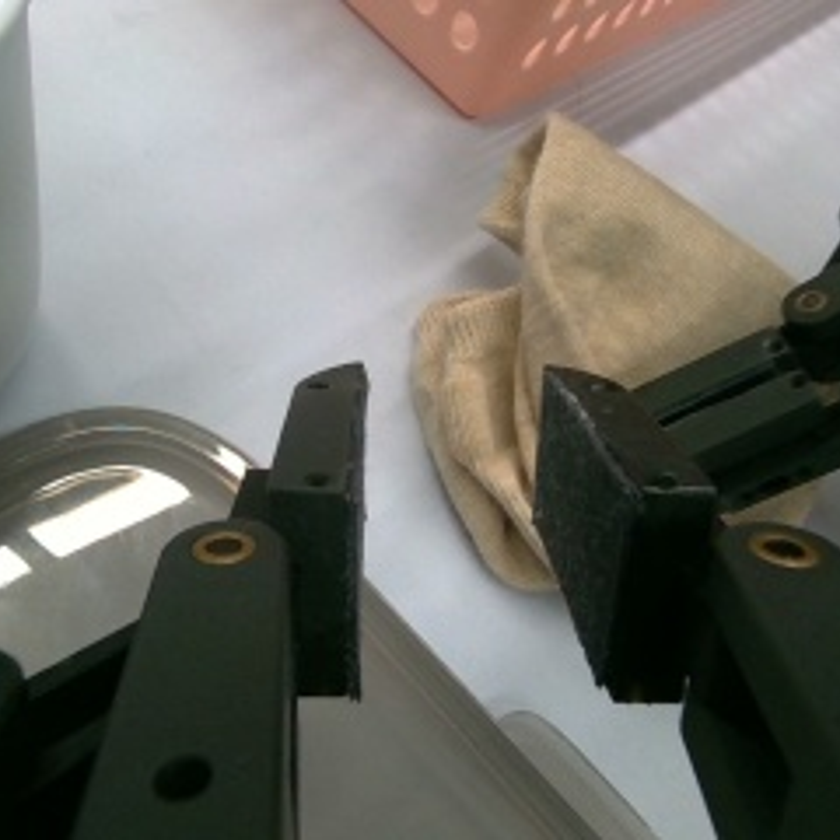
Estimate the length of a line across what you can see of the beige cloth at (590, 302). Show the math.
Real size ≈ 7.4 cm
Opposite edges: (443, 479), (679, 197)
Size in pixels = √((679 - 443)² + (479 - 197)²) = 368 px
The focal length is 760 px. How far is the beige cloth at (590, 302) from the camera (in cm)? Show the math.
Depth = focal length · real size / size in pixels = 760 · 7.4 / 368 = 15.3 cm
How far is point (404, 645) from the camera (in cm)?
14.1
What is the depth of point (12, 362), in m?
0.14
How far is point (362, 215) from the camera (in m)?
0.19
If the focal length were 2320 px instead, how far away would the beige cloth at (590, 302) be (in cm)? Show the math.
Depth = focal length · real size / size in pixels = 2320 · 7.4 / 368 = 46.7 cm
